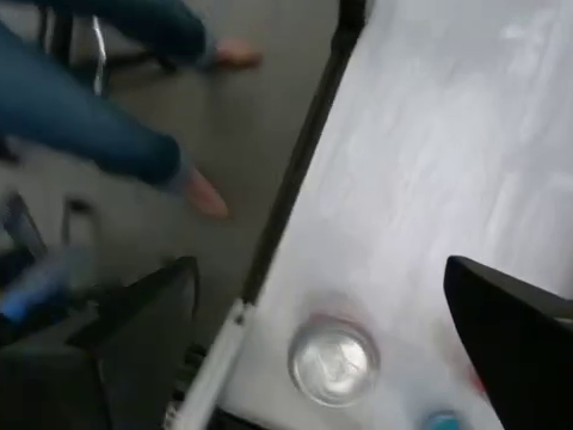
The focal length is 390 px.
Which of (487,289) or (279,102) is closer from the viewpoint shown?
(487,289)

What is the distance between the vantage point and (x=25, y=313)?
16.65 inches

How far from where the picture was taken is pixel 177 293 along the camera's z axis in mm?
85

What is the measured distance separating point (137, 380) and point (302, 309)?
0.32 m

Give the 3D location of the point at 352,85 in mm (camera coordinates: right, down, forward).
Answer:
(66, -130, 387)

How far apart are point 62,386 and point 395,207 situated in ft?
1.18

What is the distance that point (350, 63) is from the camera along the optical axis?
0.39 m

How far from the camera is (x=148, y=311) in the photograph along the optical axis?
0.238 ft

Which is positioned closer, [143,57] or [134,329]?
[134,329]

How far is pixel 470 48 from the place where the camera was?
37.9 centimetres

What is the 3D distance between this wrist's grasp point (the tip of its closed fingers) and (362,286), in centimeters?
28.2

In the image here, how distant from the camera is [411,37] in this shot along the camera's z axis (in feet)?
1.26

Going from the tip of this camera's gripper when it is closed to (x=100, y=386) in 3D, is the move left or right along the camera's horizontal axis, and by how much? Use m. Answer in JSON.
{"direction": "left", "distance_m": 0.038}

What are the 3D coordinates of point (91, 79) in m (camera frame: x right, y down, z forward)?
(-0.605, -0.420, 1.190)

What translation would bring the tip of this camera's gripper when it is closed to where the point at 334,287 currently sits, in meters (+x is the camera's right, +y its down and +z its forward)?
(0.037, 0.052, 0.272)

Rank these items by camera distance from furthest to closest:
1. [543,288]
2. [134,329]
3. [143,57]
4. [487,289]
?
[143,57]
[543,288]
[487,289]
[134,329]

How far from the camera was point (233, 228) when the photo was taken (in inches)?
47.39

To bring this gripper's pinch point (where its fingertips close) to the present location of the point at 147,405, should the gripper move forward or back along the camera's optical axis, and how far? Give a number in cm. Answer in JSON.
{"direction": "back", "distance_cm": 3.6}

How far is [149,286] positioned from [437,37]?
39.7cm

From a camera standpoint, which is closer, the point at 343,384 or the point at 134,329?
the point at 134,329

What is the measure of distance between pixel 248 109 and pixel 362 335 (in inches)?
37.99

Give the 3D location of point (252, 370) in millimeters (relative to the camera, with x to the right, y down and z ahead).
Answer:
(-34, 156, 385)

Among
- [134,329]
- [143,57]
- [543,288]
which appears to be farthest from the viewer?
[143,57]

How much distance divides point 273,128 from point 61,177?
2.394 feet

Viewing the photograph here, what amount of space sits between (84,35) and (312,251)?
1198mm

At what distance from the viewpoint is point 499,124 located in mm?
374

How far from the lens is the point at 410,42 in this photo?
38.4 cm
